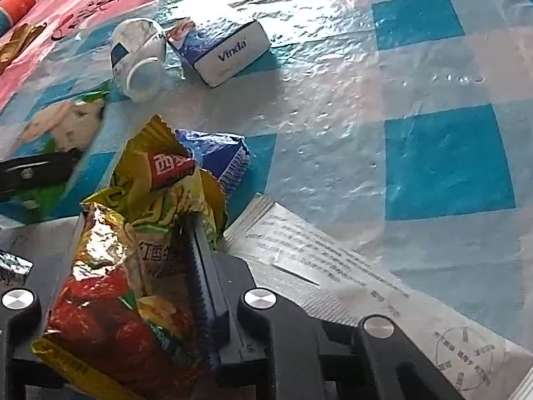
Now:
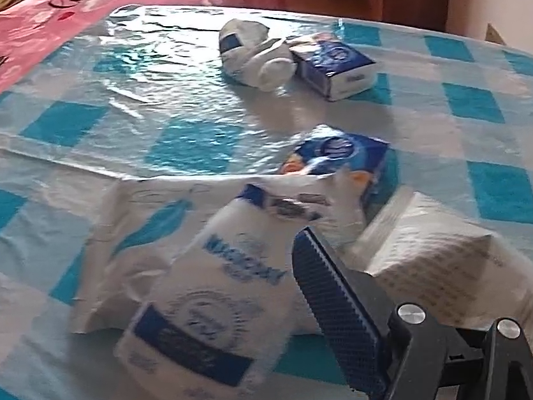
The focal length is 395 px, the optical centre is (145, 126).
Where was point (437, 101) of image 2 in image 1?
[358, 37]
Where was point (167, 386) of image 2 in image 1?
out of view
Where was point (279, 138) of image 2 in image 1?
hidden
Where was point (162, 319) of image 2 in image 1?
out of view
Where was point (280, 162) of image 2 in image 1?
hidden
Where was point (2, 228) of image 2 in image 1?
out of view
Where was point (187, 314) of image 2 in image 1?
out of view
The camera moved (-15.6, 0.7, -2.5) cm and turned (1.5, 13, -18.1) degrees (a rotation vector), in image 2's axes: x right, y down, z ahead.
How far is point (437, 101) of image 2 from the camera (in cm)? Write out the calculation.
Match in image 1: (358, 37)
Lens distortion: too large to triangulate
Estimated depth ≈ 26.5 cm
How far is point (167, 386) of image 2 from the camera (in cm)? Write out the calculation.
Match in image 1: out of view, so can't triangulate
Estimated depth ≈ 12.4 cm
